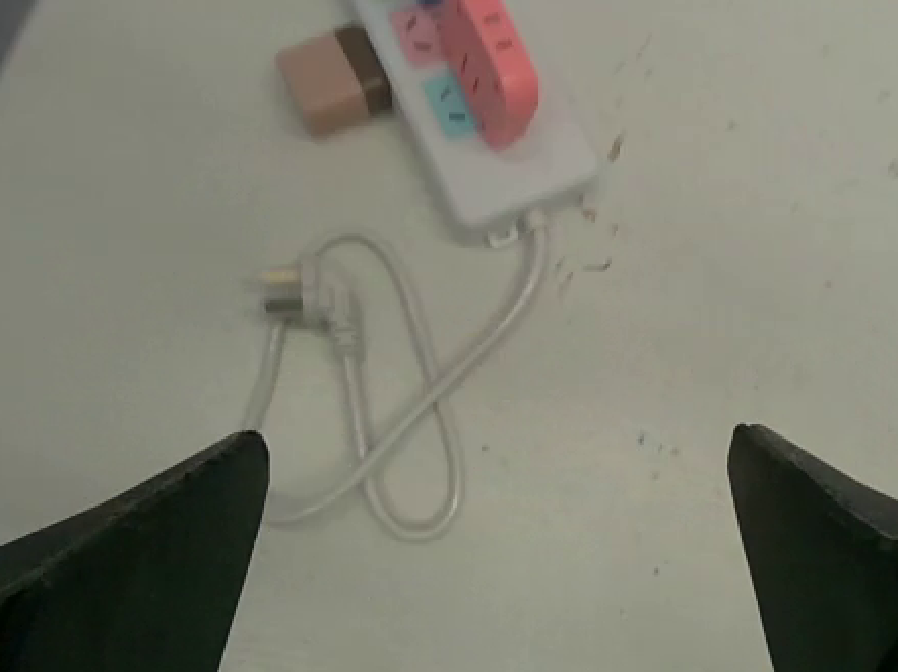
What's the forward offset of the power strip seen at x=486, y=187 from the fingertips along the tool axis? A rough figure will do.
22 centimetres
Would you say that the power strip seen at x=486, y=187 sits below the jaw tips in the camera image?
no
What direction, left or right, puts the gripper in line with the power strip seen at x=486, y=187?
left
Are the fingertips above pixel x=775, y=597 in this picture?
yes
